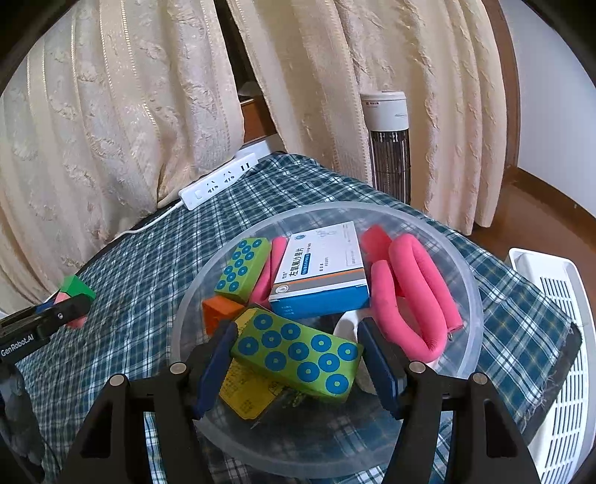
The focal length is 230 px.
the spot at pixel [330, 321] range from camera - 145 mm
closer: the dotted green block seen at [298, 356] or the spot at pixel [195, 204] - the dotted green block seen at [298, 356]
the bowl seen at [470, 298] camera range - 112 mm
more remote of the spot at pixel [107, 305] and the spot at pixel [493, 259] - the spot at pixel [107, 305]
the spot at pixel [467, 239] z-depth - 185 mm
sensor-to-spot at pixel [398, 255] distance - 134 mm
